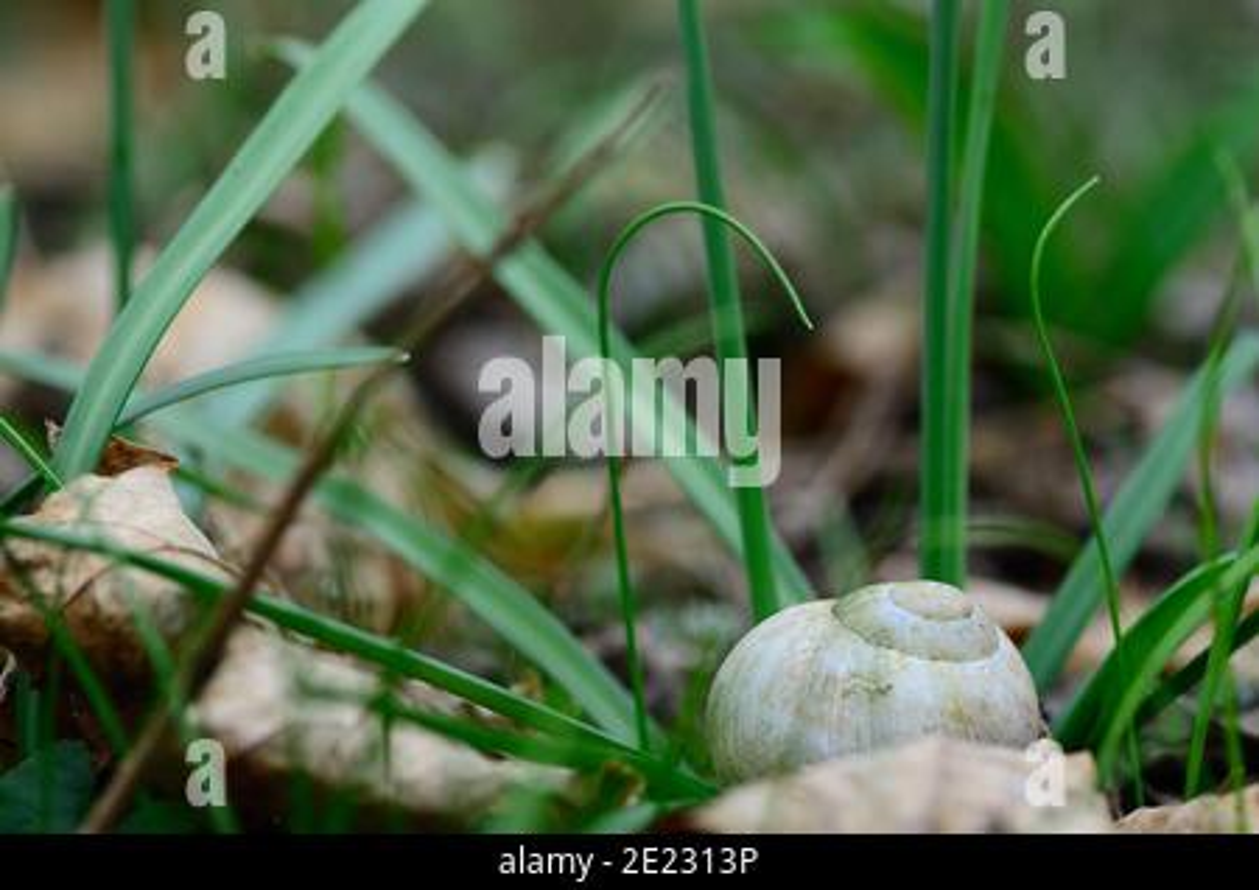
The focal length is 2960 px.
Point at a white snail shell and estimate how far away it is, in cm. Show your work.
Pixel: (868, 681)
Opposite edges: (709, 703), (1019, 659)
Apparent span = √((1019 - 709)² + (703 - 659)²) = 313 px
Real span ≈ 3.6 cm
Depth = focal length · real span / apparent span = 2960 · 3.6 / 313 = 34.0 cm
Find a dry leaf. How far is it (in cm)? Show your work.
Pixel: (910, 796)
Opposite edges: (686, 818), (1095, 790)
Apparent span = √((1095 - 686)² + (818 - 790)²) = 410 px
Real span ≈ 4.4 cm
Depth = focal length · real span / apparent span = 2960 · 4.4 / 410 = 31.8 cm
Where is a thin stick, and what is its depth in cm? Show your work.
Pixel: (325, 454)
Opposite edges: (79, 829), (656, 85)
Apparent span = √((656 - 79)² + (829 - 85)²) = 942 px
Real span ≈ 9.8 cm
Depth = focal length · real span / apparent span = 2960 · 9.8 / 942 = 30.8 cm
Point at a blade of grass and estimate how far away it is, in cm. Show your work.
Pixel: (1081, 451)
Opposite edges: (1058, 205), (1137, 793)
Apparent span = √((1137 - 1058)² + (793 - 205)²) = 593 px
Real span ≈ 7.2 cm
Depth = focal length · real span / apparent span = 2960 · 7.2 / 593 = 35.9 cm
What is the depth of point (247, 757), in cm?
33.3
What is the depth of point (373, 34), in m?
0.383
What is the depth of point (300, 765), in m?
0.327
